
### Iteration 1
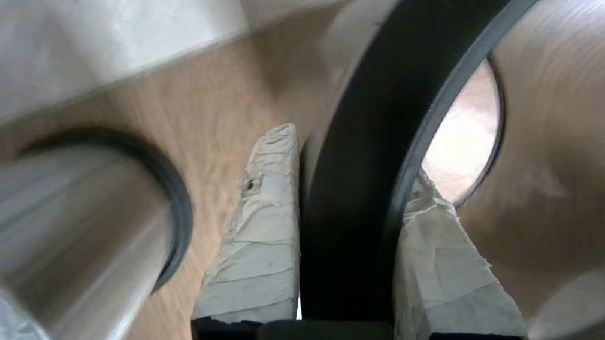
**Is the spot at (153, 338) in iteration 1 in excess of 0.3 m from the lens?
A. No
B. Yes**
B


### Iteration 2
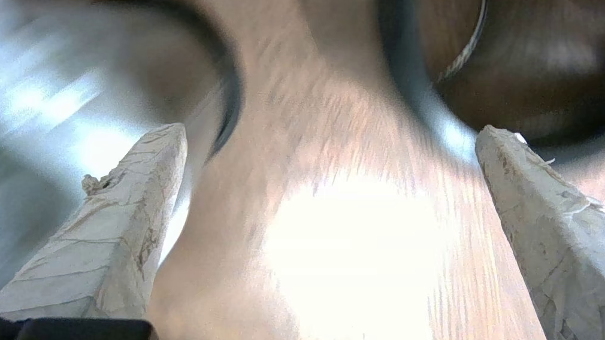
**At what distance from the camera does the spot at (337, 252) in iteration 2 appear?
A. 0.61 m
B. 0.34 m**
A

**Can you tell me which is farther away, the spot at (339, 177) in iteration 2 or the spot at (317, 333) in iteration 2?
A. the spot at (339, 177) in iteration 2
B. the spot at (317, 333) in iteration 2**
B

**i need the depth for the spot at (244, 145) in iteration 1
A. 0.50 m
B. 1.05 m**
A

